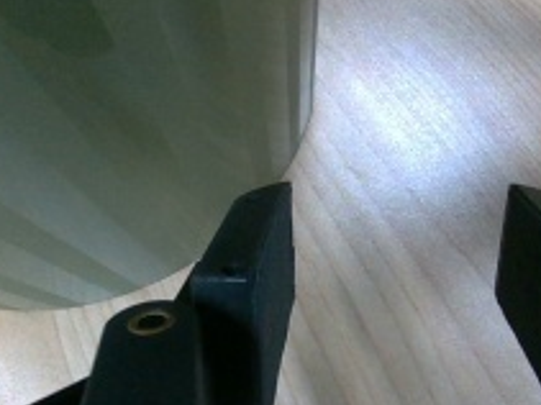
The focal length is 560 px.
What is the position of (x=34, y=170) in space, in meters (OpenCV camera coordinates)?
(-0.042, -0.006, 0.107)

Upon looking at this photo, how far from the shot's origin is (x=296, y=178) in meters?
0.180

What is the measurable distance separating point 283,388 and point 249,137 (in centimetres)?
6.9

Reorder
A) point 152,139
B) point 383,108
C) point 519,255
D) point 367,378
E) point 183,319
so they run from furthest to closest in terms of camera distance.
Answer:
point 383,108 > point 367,378 > point 152,139 > point 519,255 > point 183,319

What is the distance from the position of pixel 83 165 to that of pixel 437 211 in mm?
105

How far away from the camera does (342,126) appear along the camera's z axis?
0.185m

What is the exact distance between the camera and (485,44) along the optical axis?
7.53 inches

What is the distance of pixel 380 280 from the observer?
163mm

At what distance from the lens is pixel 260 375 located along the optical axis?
3.07 inches

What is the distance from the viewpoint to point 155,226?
14.6 centimetres

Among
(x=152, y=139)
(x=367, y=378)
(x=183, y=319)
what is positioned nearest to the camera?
(x=183, y=319)

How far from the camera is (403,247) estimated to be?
16.6 centimetres

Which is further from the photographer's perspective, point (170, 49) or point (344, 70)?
point (344, 70)

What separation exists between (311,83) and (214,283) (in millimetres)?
110

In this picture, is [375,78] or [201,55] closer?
[201,55]

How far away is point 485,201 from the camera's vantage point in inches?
6.62

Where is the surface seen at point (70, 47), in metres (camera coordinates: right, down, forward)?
(-0.030, -0.023, 0.088)

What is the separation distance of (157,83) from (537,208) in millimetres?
71

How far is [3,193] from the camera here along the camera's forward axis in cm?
10.8

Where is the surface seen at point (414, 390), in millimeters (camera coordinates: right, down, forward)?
(40, 52, 149)

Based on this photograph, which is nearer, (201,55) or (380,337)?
(201,55)

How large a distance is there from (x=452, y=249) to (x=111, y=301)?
0.103 m

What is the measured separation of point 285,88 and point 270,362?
0.081m
